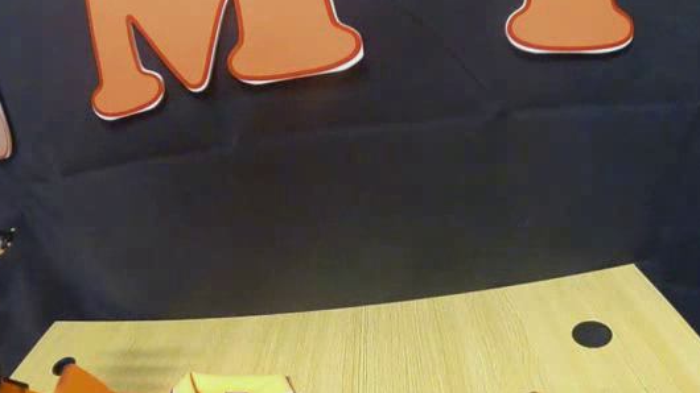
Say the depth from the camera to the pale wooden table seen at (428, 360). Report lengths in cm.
49
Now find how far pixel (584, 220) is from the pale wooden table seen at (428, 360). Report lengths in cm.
32
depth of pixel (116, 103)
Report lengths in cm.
50
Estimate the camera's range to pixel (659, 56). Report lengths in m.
0.41
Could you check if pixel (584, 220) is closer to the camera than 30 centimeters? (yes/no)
no
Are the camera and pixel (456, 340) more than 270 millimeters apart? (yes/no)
yes
